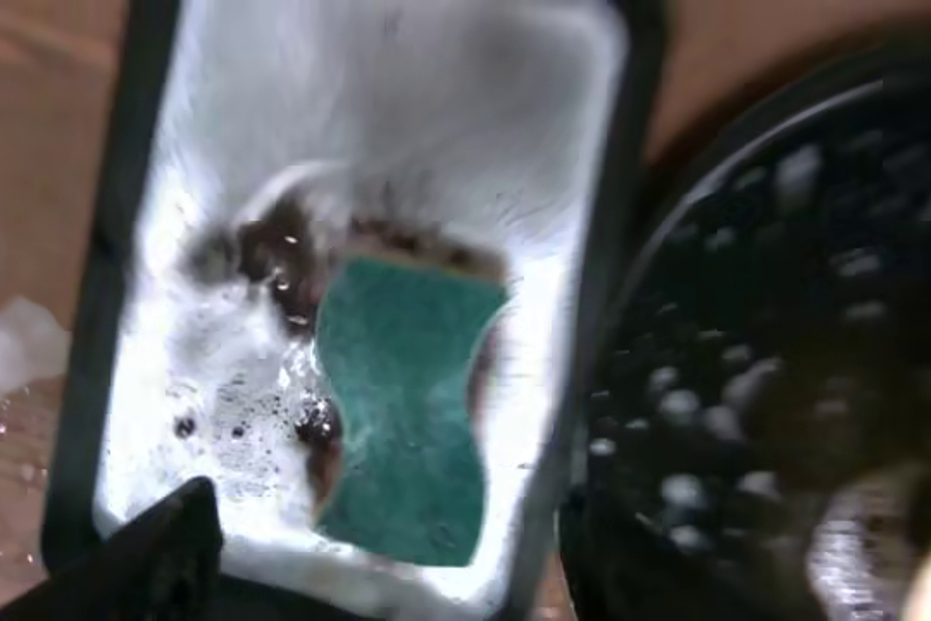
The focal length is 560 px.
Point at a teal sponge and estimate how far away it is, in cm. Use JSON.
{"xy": [404, 406], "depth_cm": 22.1}
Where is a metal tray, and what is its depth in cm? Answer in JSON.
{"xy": [559, 104], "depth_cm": 22.2}
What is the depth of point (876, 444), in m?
0.25
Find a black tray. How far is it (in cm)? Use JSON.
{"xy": [768, 345], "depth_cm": 24.1}
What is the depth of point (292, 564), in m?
0.24
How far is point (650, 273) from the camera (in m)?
0.23
